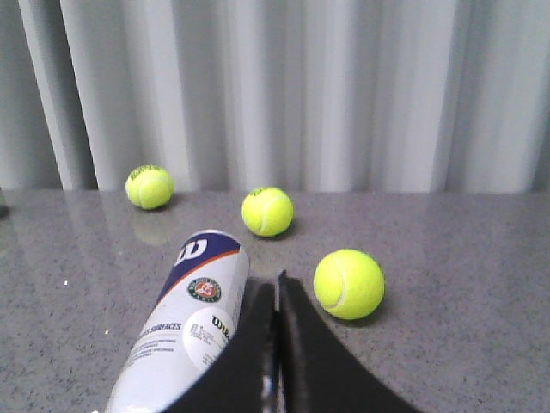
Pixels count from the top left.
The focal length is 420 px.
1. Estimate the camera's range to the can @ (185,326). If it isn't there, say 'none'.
The can @ (185,326) sits about 30.9 cm away.
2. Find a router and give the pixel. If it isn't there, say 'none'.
none
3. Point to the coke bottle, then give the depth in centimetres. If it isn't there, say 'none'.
none
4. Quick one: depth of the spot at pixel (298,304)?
I'd say 9.8 cm.
